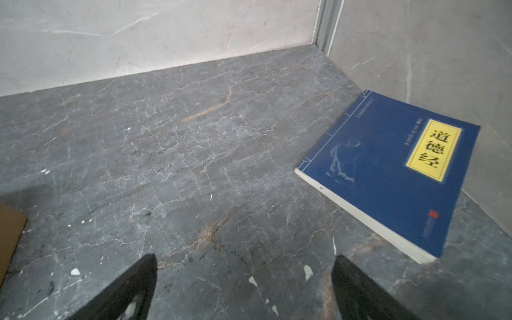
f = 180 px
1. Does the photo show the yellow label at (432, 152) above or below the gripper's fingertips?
above
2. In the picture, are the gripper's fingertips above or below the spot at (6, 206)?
below
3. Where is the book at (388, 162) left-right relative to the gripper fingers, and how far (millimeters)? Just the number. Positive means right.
159
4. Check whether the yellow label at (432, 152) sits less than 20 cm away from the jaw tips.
no
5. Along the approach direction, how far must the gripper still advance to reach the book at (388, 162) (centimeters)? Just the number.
11.0
